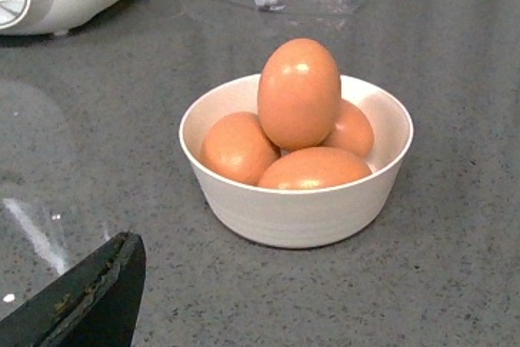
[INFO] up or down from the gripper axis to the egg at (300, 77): Down
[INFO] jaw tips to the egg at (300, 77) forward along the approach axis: 17.4cm
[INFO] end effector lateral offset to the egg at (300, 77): Left: 1.8cm
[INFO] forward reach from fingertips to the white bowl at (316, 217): 12.6cm
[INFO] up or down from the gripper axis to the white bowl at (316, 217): Down
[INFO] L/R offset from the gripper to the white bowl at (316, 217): Left: 1.0cm
